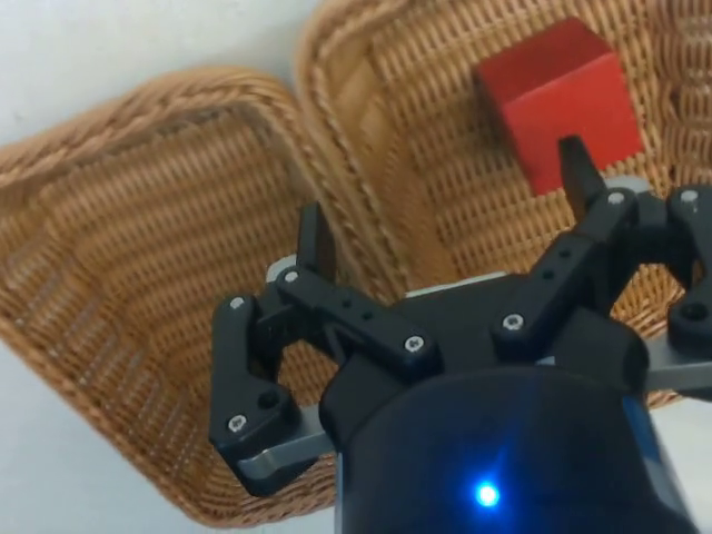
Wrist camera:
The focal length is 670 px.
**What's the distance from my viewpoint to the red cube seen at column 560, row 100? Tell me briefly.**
The camera is 27.5 centimetres from the red cube seen at column 560, row 100.

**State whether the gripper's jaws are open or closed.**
Open

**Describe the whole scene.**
A black robotic gripper with a glowing blue light is held over two woven baskets on a pale surface. The basket on the right holds a red block, while the one on the left looks empty.

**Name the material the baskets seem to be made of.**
Woven wicker

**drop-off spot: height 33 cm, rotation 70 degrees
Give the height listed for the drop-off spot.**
33 cm

